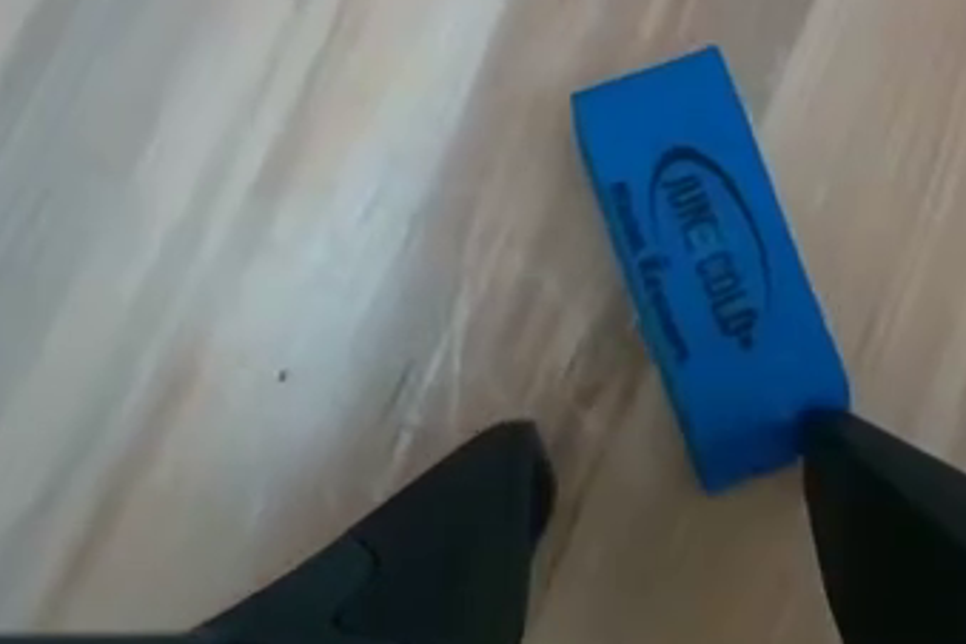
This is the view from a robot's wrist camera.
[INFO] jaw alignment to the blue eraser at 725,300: right 0.7 centimeters; up 1.9 centimeters
